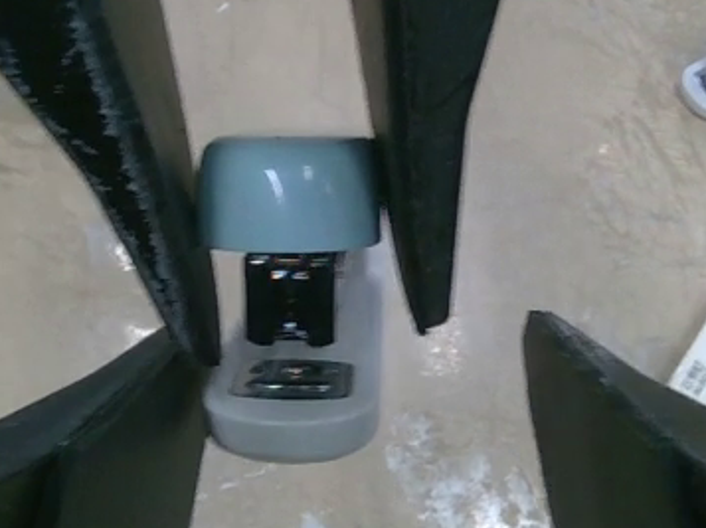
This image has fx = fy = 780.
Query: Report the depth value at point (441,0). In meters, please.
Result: 0.085 meters.
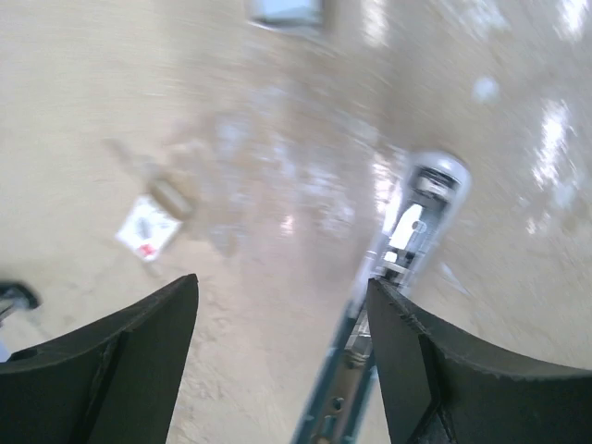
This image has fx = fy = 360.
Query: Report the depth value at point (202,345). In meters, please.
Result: 0.324 meters.
